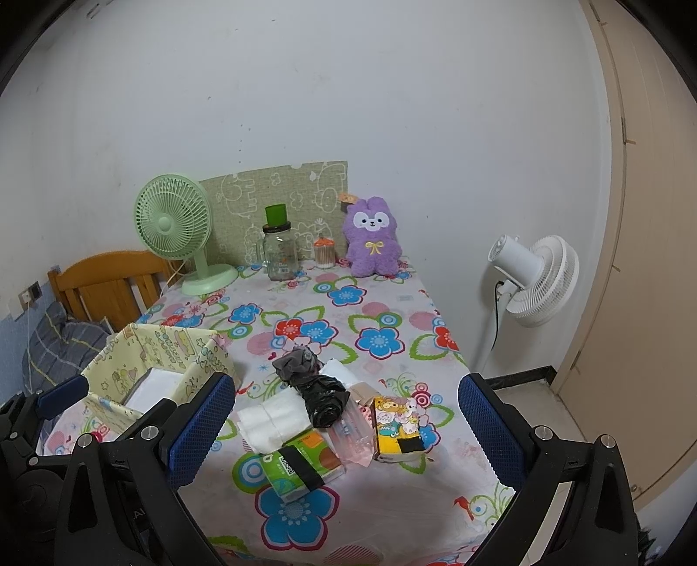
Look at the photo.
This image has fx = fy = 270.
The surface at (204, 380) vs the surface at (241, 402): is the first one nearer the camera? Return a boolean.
true
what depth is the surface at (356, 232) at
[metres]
about 0.652 metres
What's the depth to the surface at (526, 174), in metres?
about 0.659 metres
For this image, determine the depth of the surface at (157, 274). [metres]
about 0.778 metres
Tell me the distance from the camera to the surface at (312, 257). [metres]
about 0.790 metres
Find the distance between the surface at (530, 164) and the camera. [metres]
about 0.641 metres
